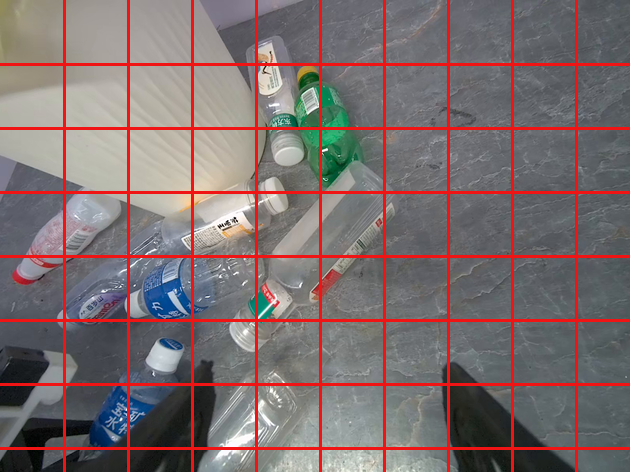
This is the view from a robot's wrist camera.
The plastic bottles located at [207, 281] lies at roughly 0.285 metres from the camera.
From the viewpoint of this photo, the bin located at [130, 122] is 0.230 metres away.
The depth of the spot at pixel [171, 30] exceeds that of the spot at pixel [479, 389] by 0.146 metres.
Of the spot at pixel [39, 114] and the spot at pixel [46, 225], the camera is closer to the spot at pixel [39, 114].
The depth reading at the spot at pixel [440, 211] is 0.279 metres.
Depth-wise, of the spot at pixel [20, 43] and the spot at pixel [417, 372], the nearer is the spot at pixel [20, 43].
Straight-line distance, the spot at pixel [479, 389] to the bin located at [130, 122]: 0.288 metres.
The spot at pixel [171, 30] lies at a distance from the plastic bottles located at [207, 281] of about 0.215 metres.
